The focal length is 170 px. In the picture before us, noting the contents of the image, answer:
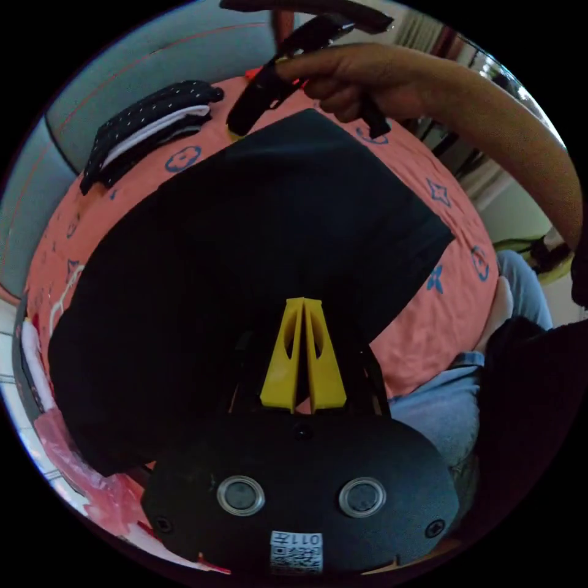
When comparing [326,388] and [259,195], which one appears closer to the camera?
[326,388]

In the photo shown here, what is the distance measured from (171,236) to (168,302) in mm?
71

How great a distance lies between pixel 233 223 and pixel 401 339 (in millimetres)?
216

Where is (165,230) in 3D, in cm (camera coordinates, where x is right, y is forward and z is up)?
(-14.4, 14.7, 7.4)

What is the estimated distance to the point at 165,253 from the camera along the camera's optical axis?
0.480 feet

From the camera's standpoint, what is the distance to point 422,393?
16.0cm

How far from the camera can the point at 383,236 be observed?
17.1cm

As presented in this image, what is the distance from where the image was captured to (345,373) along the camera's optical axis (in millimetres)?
72

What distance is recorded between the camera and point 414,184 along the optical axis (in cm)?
20.1

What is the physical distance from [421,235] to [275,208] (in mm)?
183

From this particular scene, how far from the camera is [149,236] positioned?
14.7cm

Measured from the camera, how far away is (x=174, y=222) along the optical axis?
0.149 m

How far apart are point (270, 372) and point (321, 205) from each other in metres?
0.170

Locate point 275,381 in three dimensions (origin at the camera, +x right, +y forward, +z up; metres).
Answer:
(-0.009, 0.069, -0.036)

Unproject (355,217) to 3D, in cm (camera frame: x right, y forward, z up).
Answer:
(6.4, 16.9, 8.8)

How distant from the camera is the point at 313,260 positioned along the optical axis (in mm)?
167

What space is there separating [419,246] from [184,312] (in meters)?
0.277

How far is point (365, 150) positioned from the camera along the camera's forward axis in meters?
0.183

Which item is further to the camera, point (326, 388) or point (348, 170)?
point (348, 170)

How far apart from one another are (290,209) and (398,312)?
160mm
